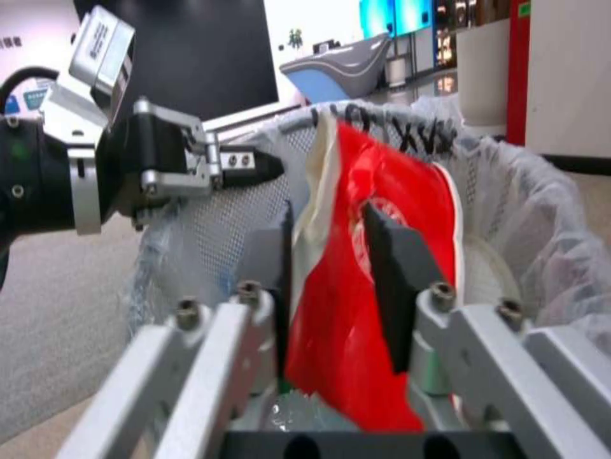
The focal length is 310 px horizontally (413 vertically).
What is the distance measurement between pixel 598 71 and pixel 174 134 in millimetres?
1425

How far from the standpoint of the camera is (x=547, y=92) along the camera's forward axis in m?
1.18

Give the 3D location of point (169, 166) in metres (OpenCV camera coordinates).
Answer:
(-0.085, -0.030, 0.191)

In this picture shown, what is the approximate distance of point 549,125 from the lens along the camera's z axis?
1.20 meters

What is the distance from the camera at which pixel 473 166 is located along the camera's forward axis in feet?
0.70

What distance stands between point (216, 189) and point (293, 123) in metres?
0.07

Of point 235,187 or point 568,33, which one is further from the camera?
point 568,33

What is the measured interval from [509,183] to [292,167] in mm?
149

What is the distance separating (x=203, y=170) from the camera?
20.9 centimetres

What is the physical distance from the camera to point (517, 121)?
140.8cm

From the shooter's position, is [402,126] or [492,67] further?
[492,67]

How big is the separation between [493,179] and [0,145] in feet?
1.01

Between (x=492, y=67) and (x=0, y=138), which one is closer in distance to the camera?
(x=0, y=138)

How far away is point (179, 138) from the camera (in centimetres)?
20.5

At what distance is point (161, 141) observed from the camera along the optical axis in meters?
0.19

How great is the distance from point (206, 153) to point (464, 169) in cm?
18.5

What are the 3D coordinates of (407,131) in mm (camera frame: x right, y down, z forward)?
(81, -59, 241)

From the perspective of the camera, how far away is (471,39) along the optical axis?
5.028ft

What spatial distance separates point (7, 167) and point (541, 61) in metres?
1.56

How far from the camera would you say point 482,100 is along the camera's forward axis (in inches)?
63.27

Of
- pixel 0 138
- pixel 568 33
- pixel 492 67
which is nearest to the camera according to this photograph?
pixel 0 138

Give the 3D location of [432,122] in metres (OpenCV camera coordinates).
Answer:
(0.098, -0.063, 0.234)

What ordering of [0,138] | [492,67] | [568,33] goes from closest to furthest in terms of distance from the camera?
[0,138] < [568,33] < [492,67]
